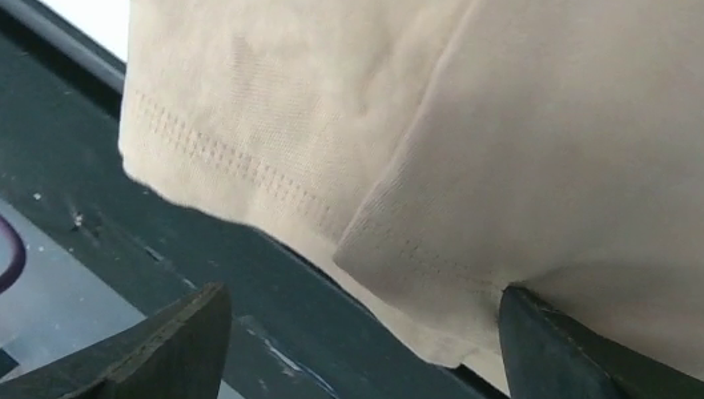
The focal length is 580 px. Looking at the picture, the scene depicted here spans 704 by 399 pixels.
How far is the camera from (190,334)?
11.4 centimetres

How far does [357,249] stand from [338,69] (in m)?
0.042

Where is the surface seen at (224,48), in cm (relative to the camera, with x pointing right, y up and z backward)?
(-3.1, 3.7, -14.6)

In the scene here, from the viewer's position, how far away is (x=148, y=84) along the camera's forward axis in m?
0.162

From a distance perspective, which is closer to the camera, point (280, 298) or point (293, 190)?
point (293, 190)

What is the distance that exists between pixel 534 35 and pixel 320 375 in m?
0.161

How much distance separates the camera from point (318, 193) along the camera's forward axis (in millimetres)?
148

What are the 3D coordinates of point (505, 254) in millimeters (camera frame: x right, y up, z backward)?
(36, -13, -133)

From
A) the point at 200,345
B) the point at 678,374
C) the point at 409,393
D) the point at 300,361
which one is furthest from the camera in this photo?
the point at 300,361

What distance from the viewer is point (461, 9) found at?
0.110 meters

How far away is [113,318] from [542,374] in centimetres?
27.9

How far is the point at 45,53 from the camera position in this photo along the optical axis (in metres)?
0.213

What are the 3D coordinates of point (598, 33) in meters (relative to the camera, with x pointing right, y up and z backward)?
(0.043, 0.029, -0.099)

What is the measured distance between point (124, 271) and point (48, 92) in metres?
0.094

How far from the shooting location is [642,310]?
0.397 feet

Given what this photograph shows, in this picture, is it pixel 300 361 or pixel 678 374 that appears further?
pixel 300 361

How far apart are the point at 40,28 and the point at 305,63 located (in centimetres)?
12.2

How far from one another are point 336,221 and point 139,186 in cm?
10.7

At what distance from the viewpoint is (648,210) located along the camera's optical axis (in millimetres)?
109

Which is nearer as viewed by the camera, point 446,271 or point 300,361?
point 446,271

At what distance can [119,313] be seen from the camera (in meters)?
0.317

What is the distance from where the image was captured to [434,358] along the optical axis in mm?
160

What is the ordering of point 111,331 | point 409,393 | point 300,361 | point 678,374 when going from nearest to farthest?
point 678,374
point 409,393
point 300,361
point 111,331
